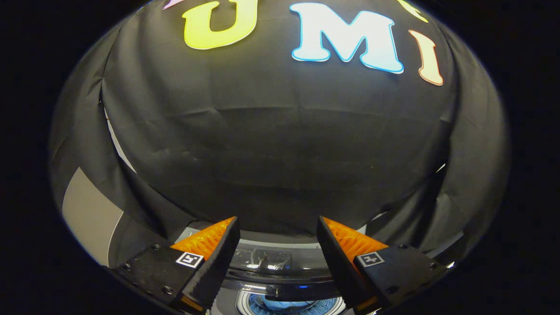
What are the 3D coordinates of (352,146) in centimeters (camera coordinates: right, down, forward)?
(27.7, -4.8, 55.4)

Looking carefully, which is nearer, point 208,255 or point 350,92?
point 208,255

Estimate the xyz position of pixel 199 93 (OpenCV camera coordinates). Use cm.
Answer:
(-30.2, -27.3, 48.0)

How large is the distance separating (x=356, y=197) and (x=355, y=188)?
0.08m

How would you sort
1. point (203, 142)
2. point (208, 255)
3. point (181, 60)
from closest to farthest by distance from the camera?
point (208, 255) < point (181, 60) < point (203, 142)

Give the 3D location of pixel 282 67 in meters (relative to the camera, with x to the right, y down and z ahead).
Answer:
(0.008, -0.325, 0.417)

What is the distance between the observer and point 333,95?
44.8 cm

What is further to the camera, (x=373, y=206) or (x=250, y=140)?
(x=373, y=206)

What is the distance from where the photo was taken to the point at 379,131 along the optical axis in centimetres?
49.7

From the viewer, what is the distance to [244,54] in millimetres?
392

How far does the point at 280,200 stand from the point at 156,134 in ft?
2.43

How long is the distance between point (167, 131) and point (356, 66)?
80.5cm

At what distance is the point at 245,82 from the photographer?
0.46 metres

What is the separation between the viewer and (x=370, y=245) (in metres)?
0.08

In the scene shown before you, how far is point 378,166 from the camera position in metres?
0.60

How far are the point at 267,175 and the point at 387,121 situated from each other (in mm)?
569

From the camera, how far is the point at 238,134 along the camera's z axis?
586 mm

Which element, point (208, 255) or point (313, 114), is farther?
point (313, 114)

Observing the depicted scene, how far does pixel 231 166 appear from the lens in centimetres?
68.5

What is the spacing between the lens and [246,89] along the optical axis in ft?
1.55

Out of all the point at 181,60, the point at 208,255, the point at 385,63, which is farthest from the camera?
the point at 181,60

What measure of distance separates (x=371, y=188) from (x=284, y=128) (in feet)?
1.85

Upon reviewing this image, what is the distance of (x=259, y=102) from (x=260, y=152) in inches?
9.07
